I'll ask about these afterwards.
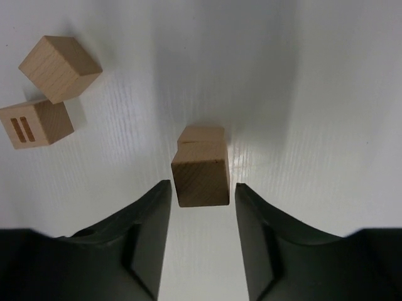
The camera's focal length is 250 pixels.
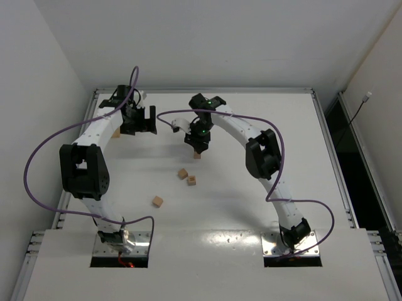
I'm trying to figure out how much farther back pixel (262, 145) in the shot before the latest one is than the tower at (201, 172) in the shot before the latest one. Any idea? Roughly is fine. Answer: 51 millimetres
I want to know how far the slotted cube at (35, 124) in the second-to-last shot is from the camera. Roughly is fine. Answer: 168 millimetres
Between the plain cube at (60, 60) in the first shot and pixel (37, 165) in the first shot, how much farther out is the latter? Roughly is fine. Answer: 68 millimetres
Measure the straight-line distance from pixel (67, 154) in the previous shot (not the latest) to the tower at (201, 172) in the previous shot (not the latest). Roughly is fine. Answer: 137 millimetres
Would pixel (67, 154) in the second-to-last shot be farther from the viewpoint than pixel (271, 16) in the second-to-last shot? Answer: yes
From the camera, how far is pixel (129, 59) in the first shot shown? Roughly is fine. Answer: 171 millimetres
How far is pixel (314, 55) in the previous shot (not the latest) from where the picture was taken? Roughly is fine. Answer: 156 millimetres
